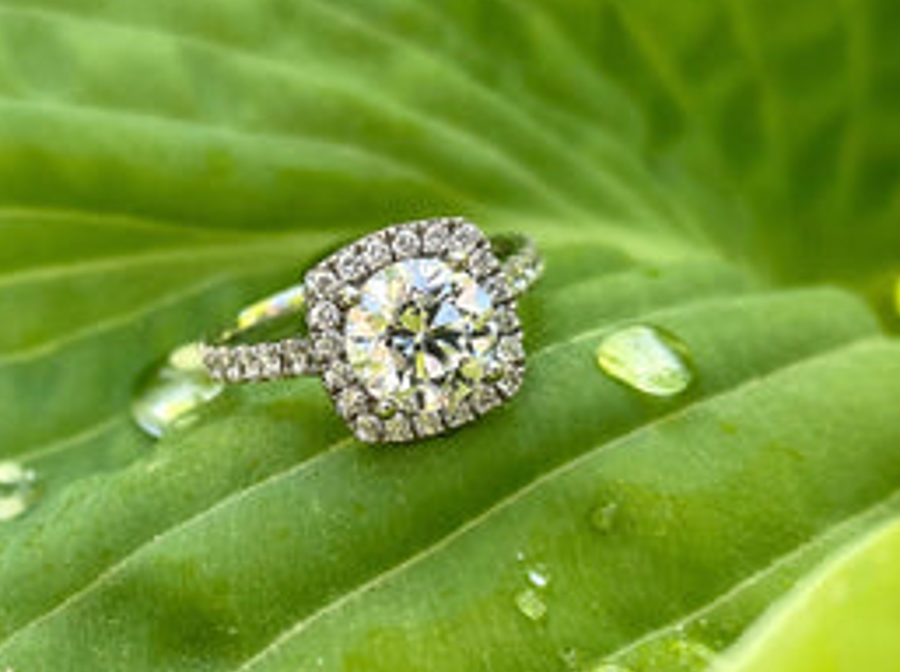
### please estimate depth for the center diamond at <421, 334>
About 12.6 cm

### Estimate how far from the lens point <379, 96> is.
About 15.8 cm

### The ring's metal setting at <400, 330>: less than 5.4 cm from camera? True or false?
False

### distance the ring's metal setting at <400, 330> and the center diamond at <421, 334>
About 0.3 cm

### Which is closer to the camera if you compare point <194, 180> and point <400, 561>?
Point <400, 561>

### Could you estimate how far point <306, 54> is from the camera?
About 16.0 cm

